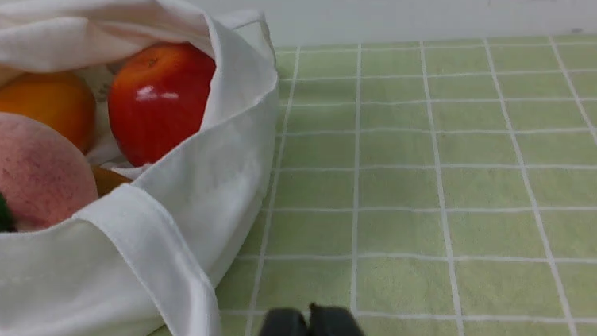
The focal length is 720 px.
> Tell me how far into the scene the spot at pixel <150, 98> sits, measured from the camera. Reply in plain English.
The distance between the lens and the spot at pixel <150, 98> is 15.2 inches.
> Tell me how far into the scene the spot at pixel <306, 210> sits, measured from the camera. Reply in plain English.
The distance between the lens and the spot at pixel <306, 210> is 15.7 inches.
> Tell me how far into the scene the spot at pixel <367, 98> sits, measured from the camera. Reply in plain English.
The distance between the lens and the spot at pixel <367, 98> is 19.6 inches.
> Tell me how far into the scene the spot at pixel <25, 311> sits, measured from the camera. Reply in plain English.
The distance between the lens and the spot at pixel <25, 311> is 10.8 inches.
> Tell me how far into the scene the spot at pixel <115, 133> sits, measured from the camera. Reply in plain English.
The distance between the lens and the spot at pixel <115, 133> is 16.0 inches.
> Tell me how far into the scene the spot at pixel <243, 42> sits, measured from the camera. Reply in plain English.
The distance between the lens and the spot at pixel <243, 42> is 13.5 inches.
